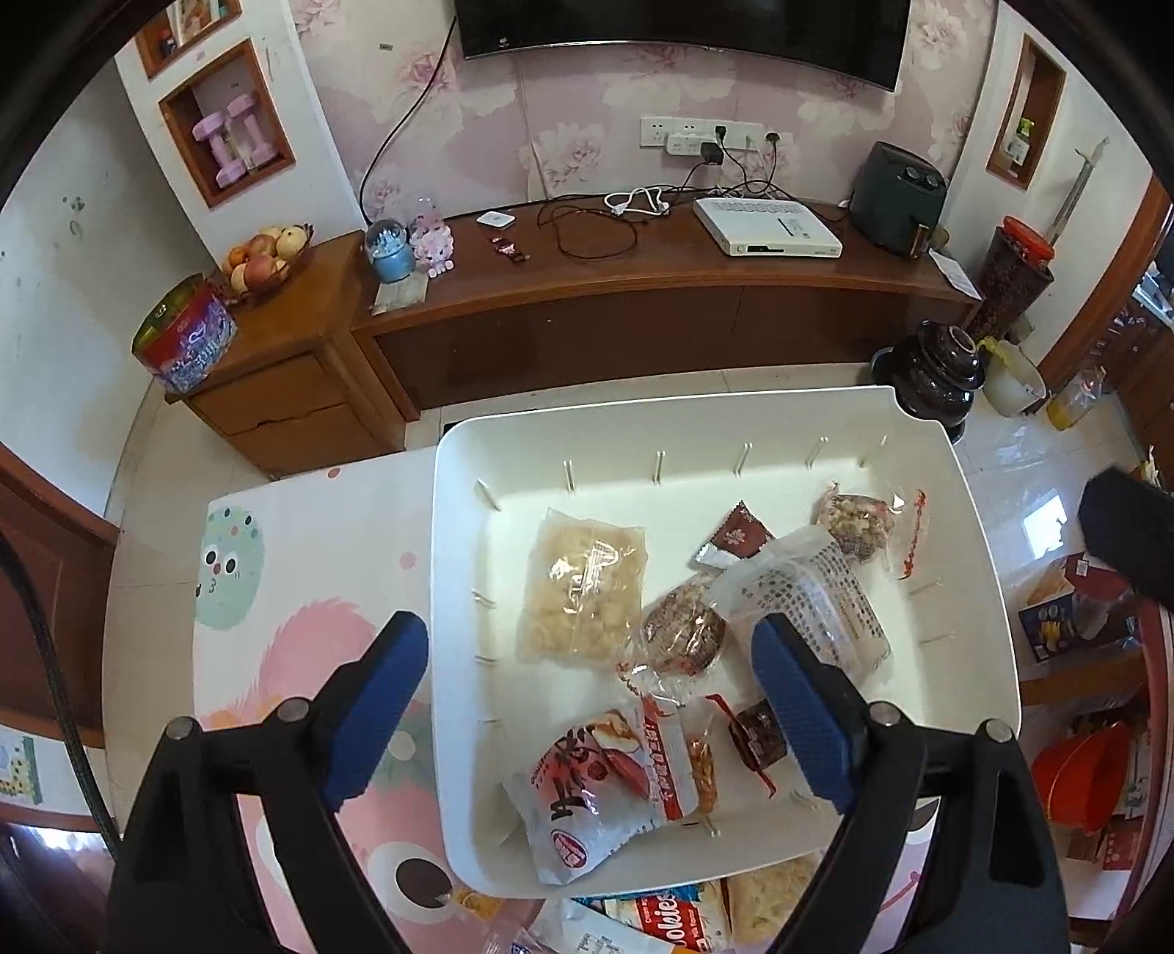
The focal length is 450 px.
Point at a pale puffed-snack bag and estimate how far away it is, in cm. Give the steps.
Position in the image: (584, 588)
Opposite edges: (573, 664), (596, 520)
Apparent size = sqrt((596 - 573)^2 + (664 - 520)^2) = 146 px
Physical size ≈ 8.5 cm
Depth = focal length * physical size / apparent size = 450 * 8.5 / 146 = 26.2 cm
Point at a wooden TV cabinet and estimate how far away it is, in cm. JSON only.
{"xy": [661, 309], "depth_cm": 93.8}
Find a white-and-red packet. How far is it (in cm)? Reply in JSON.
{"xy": [595, 793], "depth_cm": 17.7}
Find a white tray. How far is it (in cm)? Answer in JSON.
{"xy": [470, 514], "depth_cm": 26.8}
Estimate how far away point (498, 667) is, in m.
0.260
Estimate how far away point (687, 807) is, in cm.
16.7
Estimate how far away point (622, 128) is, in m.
0.832
